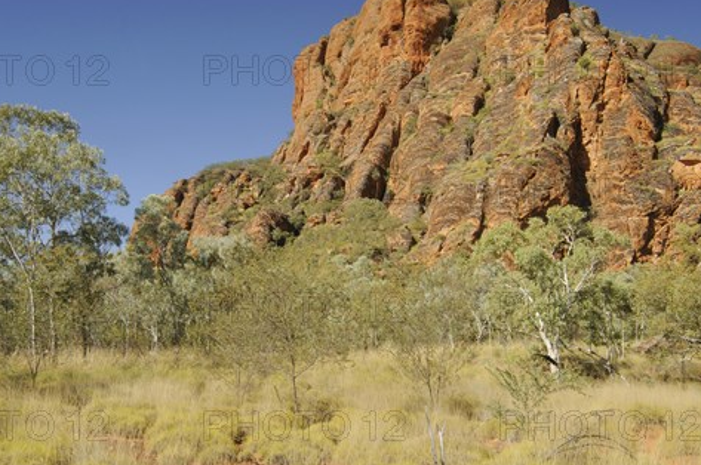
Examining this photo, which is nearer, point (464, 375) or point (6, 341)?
point (464, 375)

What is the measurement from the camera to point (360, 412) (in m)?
10.7

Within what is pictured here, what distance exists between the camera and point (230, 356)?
12.6 m

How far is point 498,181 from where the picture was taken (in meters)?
51.2

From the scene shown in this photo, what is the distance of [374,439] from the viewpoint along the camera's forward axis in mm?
8816

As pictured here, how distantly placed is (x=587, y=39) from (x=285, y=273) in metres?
63.1

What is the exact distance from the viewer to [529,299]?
19416mm

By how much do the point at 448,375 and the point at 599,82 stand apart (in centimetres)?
5466

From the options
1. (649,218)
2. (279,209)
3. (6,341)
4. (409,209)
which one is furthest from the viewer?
(279,209)

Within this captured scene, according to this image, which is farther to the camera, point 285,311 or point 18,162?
point 18,162

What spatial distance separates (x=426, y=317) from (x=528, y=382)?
281cm

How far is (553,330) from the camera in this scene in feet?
62.7

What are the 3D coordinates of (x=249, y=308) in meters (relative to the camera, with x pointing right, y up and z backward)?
(-2.54, -1.92, -12.55)

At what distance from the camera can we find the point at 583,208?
51.8m

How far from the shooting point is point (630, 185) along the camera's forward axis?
51.0 metres

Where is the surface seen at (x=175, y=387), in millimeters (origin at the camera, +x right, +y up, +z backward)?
(-4360, -3860, -12429)

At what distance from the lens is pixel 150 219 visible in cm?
2889

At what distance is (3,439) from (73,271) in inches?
404

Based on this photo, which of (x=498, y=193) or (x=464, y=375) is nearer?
(x=464, y=375)

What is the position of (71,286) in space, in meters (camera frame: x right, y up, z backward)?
(-9.78, -1.90, -17.46)

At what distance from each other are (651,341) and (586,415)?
18022 mm

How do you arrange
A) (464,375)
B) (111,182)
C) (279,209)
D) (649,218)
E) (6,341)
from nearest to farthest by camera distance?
1. (464,375)
2. (111,182)
3. (6,341)
4. (649,218)
5. (279,209)

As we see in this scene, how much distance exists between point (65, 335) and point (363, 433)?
21.3 metres
